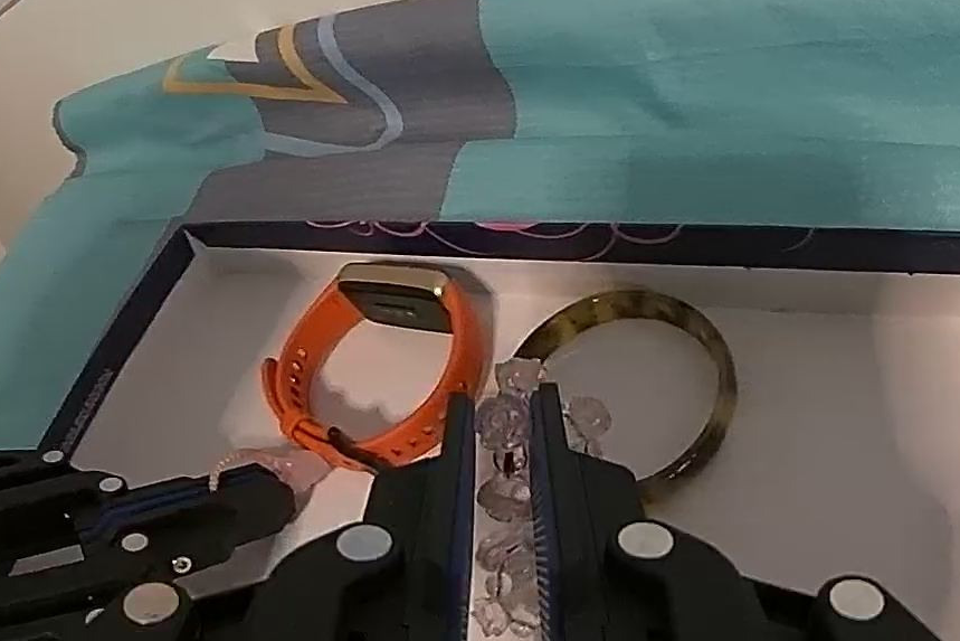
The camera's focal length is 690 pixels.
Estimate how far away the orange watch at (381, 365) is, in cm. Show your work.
True span: about 6.3 cm
Edge pixels: (311, 450), (452, 280)
Span in the image = sqrt((452 - 311)^2 + (450 - 280)^2) = 221 px
Depth = focal length * true span / span in the image = 690 * 6.3 / 221 = 19.7 cm
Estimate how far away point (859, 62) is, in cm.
20.4
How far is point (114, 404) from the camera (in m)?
0.234
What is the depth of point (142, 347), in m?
0.249
